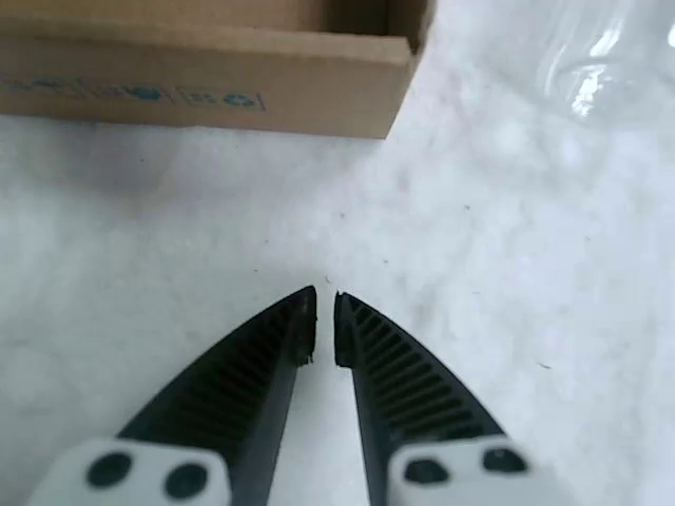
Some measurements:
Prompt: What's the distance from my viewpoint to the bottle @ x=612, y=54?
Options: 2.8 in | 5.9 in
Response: 5.9 in

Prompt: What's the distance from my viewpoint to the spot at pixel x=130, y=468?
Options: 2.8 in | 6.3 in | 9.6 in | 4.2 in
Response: 2.8 in

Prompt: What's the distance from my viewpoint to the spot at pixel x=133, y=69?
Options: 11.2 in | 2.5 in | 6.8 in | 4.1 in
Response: 4.1 in

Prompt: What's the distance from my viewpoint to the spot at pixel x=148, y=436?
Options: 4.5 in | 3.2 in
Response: 3.2 in

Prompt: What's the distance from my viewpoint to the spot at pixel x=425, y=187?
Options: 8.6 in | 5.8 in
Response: 5.8 in

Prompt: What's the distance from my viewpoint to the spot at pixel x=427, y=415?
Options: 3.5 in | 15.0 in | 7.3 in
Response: 3.5 in

